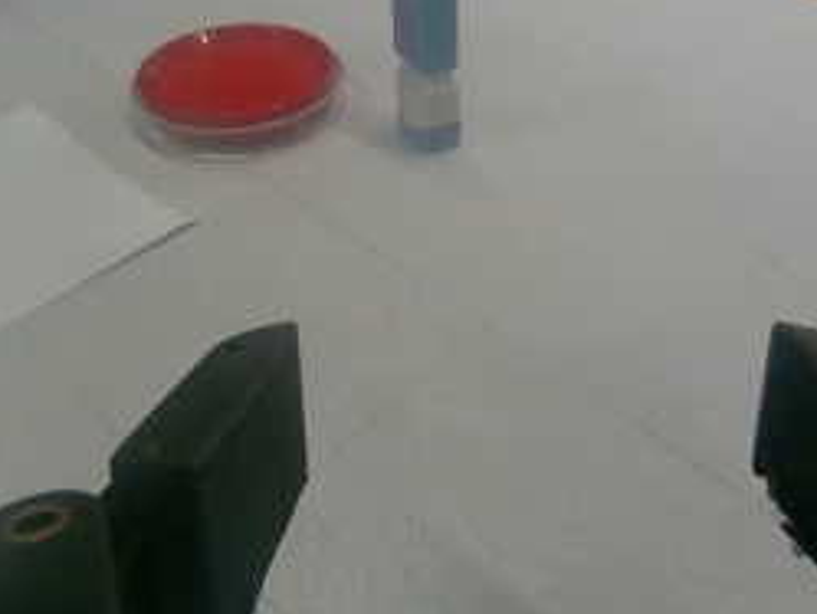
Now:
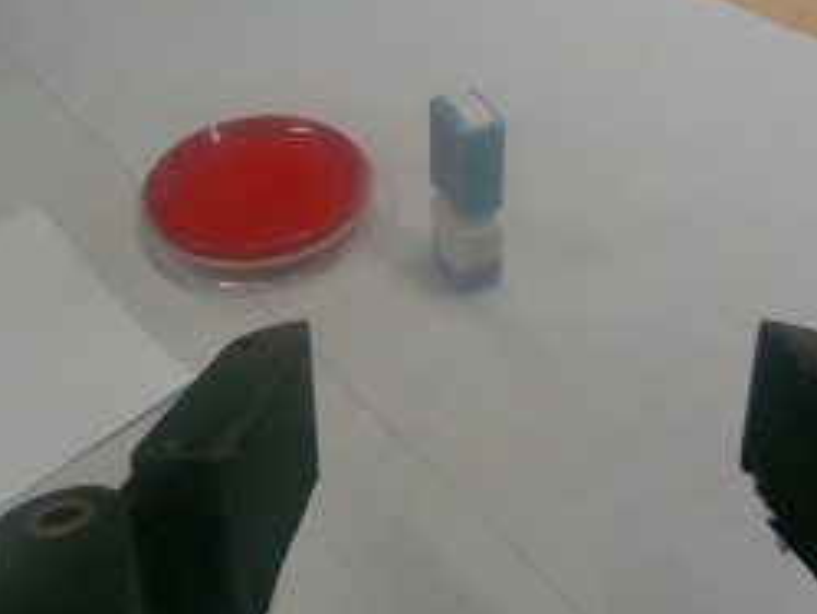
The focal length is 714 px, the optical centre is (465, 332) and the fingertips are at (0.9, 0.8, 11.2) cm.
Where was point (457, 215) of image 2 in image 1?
[418, 70]
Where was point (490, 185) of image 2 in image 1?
[447, 39]
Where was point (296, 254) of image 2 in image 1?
[274, 122]
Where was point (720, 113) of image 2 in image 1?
[649, 21]
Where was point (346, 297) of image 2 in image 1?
[322, 159]
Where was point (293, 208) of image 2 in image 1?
[270, 88]
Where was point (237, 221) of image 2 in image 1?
[221, 99]
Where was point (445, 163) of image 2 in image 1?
[406, 24]
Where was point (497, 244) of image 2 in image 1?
[455, 104]
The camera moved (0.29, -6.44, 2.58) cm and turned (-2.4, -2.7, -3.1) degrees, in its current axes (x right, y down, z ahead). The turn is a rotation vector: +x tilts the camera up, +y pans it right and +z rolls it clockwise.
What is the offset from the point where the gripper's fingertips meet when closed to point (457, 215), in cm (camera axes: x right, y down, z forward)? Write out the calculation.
In image 1: (418, 70)
Lens distortion: small
With the camera's turn undone = (418, 70) rotated by (2.4, 2.7, 3.1) degrees = (466, 35)
Disparity in y = 35 - 215 = -180 px
Pixels from centre = 35 - 332 = -297 px
Depth = (focal length * move down - pixels from centre * move ahead) / disparity = (714 * (-6.44) - (-297) * 2.58) / (-180) = (-4598.16 - (-766.26)) / (-180) = -3831.9 / (-180) = 21.3 cm
Right of the camera = (x - centre x) * depth / focal length = (457 - 465) * 21.3 / 714 = -0.2 cm
Down from the camera = (y - centre y) * depth / focal length = (215 - 332) * 21.3 / 714 = -3.5 cm
Offset = (right, down, depth) - fingertips = (-0.2, -3.5, 21.3) - (0.9, 0.8, 11.2) = (-1.1, -4.3, 10.1) cm
Between the fingers? no
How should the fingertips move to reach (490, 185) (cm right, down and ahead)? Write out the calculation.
In image 1: (447, 39)
Lens distortion: small
With the camera's turn undone = (447, 39) rotated by (2.4, 2.7, 3.1) degrees = (498, 4)
Disparity in y = 4 - 185 = -181 px
Pixels from centre = 4 - 332 = -328 px
Depth = (focal length * move down - pixels from centre * move ahead) / disparity = (714 * (-6.44) - (-328) * 2.58) / (-181) = (-4598.16 - (-846.24)) / (-181) = -3751.92 / (-181) = 20.7 cm
Right of the camera = (x - centre x) * depth / focal length = (490 - 465) * 20.7 / 714 = 0.7 cm
Down from the camera = (y - centre y) * depth / focal length = (185 - 332) * 20.7 / 714 = -4.3 cm
Offset = (right, down, depth) - fingertips = (0.7, -4.3, 20.7) - (0.9, 0.8, 11.2) = (-0.2, -5.1, 9.5) cm
Between the fingers? no
